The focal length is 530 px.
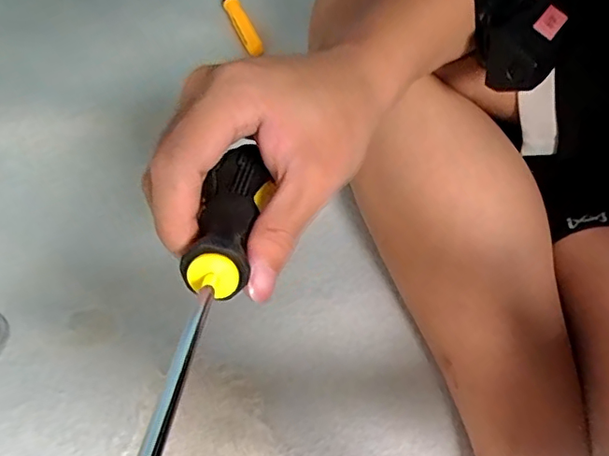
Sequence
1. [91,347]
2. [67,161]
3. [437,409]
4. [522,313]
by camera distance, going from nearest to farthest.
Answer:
[522,313] < [437,409] < [91,347] < [67,161]

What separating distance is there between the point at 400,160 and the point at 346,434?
6.95 inches

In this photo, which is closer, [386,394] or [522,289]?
[522,289]

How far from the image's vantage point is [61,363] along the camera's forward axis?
0.37 m

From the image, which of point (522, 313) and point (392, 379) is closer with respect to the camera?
point (522, 313)

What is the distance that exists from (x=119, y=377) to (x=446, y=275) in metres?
0.22

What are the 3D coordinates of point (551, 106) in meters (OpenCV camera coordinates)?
(0.162, -0.079, 0.335)

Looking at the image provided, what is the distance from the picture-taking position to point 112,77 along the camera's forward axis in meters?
0.49

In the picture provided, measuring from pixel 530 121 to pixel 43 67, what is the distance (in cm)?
42.2

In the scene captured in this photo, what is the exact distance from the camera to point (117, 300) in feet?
1.28

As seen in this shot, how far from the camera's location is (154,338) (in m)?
0.37

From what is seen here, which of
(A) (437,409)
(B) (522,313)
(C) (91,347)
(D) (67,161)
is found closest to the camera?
(B) (522,313)

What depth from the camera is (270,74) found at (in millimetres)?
206

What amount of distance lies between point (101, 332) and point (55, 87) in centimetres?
23.5

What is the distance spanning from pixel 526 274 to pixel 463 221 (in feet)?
0.16

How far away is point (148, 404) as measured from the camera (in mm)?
346

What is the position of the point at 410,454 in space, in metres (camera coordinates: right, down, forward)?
(0.067, 0.142, 0.322)

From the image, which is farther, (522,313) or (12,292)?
(12,292)

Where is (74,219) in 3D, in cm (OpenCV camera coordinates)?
(-17.7, -0.6, 42.9)

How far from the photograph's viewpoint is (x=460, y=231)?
310mm

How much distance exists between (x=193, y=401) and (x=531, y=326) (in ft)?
0.70

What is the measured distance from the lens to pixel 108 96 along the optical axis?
475 millimetres

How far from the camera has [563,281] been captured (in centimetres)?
32.6
